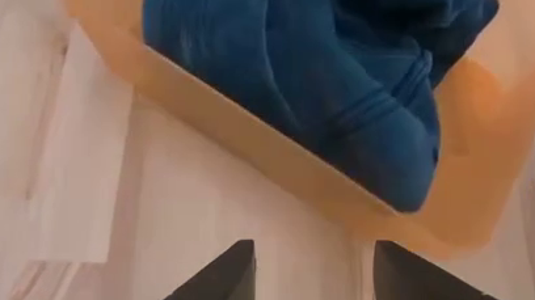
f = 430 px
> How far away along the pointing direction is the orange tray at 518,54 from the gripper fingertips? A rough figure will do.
Roughly 0.23 m
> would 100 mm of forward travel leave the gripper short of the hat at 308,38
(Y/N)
Y
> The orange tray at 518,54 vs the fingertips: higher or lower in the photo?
Higher
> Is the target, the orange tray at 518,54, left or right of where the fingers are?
Right
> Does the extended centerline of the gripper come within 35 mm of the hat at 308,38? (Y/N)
N
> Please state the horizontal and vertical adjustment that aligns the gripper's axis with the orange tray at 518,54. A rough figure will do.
0.16 m right, then 0.04 m up
